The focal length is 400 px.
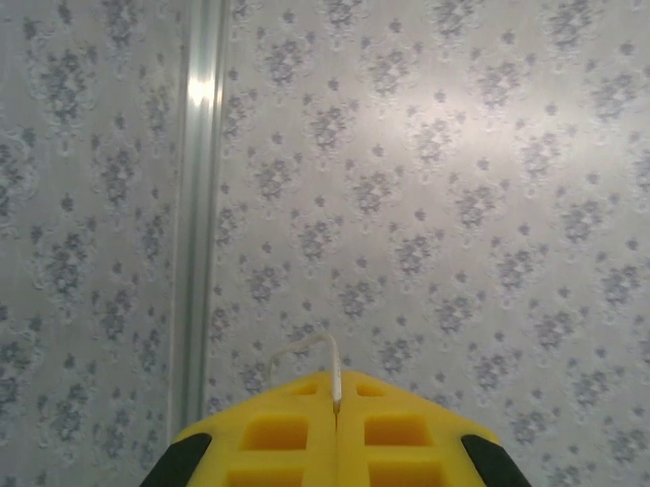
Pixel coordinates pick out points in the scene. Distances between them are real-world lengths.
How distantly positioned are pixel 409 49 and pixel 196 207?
0.292 m

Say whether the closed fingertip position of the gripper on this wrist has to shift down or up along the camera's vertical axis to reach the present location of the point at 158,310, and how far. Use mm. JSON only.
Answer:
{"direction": "down", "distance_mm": 40}

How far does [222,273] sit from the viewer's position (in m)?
0.496

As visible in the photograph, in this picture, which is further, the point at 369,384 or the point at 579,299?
the point at 579,299

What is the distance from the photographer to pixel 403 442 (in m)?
0.073

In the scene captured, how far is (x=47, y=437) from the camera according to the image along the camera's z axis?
30.4 centimetres

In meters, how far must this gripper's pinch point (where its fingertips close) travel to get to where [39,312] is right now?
0.280

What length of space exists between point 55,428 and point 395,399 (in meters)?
0.349

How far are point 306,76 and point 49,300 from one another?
0.325 metres

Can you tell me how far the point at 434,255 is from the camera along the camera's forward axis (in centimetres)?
46.0

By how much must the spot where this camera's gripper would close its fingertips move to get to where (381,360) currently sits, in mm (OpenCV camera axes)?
(62, 109, 399)

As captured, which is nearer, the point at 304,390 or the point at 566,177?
the point at 304,390

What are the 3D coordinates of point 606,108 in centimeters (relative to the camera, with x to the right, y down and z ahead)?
(28.7, -14.1, 40.8)

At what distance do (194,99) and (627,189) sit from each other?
1.558ft

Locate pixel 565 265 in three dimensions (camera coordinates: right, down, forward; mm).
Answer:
(264, 24, 443)

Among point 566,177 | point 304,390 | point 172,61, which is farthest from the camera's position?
point 566,177

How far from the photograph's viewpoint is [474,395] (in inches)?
19.12

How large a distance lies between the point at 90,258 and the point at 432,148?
34.9 cm

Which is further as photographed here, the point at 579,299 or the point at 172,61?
the point at 579,299

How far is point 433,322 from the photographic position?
475mm

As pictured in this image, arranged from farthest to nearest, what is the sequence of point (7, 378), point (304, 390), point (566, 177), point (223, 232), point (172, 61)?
point (223, 232) > point (566, 177) > point (172, 61) > point (7, 378) > point (304, 390)

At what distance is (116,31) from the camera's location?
315mm

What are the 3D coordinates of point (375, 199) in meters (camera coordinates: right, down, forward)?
(0.052, -0.051, 0.455)

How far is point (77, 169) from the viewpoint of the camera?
29.7cm

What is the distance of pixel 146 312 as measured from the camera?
16.59 inches

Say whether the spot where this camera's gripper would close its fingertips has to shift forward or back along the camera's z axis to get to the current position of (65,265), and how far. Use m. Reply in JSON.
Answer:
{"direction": "forward", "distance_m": 0.206}

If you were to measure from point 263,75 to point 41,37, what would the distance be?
9.02 inches
